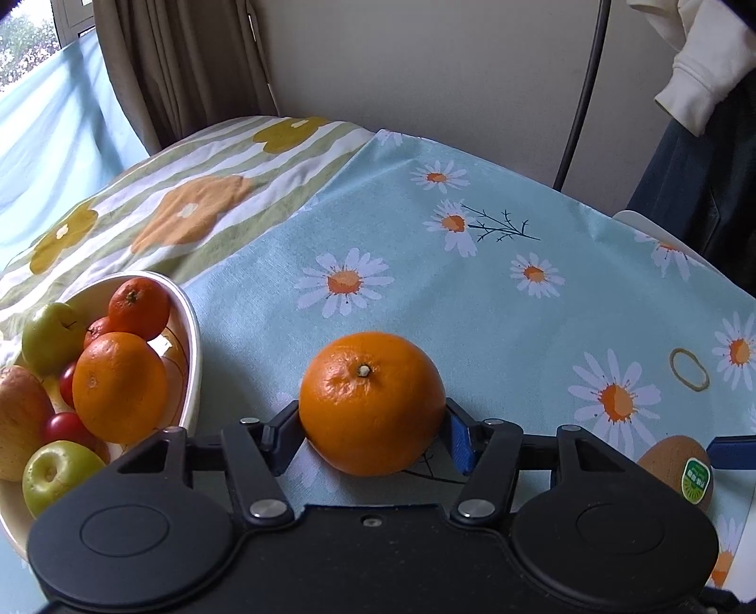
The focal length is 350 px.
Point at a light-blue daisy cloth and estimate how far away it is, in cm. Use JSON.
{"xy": [549, 314], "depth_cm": 19.8}
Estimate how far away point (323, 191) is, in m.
0.338
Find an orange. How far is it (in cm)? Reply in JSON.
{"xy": [371, 393], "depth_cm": 11.7}
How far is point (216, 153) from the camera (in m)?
0.829
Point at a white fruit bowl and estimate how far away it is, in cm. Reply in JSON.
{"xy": [177, 346], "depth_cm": 18.3}
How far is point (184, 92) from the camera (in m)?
0.962
